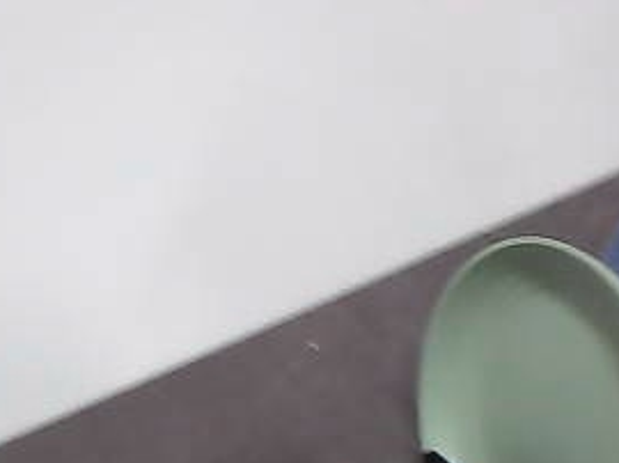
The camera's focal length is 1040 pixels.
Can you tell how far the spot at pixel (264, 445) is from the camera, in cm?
71.7 cm
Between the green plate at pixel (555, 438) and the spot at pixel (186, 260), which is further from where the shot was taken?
the spot at pixel (186, 260)
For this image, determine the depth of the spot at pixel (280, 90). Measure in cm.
82.4 cm
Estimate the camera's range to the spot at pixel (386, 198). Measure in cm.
88.1 cm
